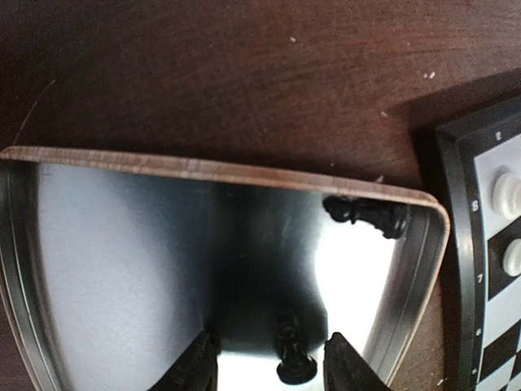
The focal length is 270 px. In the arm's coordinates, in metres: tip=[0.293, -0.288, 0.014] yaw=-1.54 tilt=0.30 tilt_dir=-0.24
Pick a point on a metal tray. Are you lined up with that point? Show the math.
Metal tray: at (131, 250)
Where the gripper would land: (270, 338)
Error right in the image ≈ -0.049 m
Error up in the image ≈ 0.037 m
Image right, in the arm's axes = (cos(yaw), sin(yaw)) = (cos(-1.54), sin(-1.54)) = (0.031, -1.000)
Image up, in the arm's axes = (-sin(yaw), cos(yaw)) = (1.000, 0.031)
Move = error right × image right + error up × image up = -0.049 × (0.031, -1.000) + 0.037 × (1.000, 0.031) = (0.035, 0.050) m
New position = tip + move = (0.293, -0.288) + (0.035, 0.050) = (0.328, -0.238) m
Length of the move = √(0.035² + 0.050²) = 0.061 m
Lined up (within 0.02 m)? 0.061 ≥ 0.02, so no
